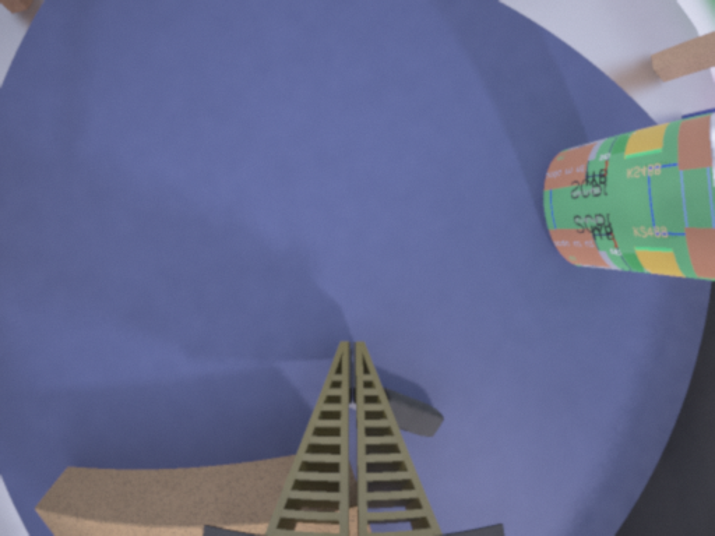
### From this vantage point, how far off is point (602, 74)?
Roughly 17.3cm.

### Next: the plug at pixel (412, 413) or the can at pixel (637, 200), which is closer to the camera?
Going with the can.

### Is point (636, 157) at less than 5cm from the camera? Return a boolean.
False

### Who is nearer to the camera, point (665, 320) or point (513, 331)?
Point (513, 331) is the nearer one.

### Camera-to-point (212, 281) range?
Its depth is about 12.9cm.

### What's the distance to point (260, 427) from the camera position?
The depth is 13.8cm.

### So is point (408, 211) further from the camera than 30cm, would you say? Return a boolean.
False

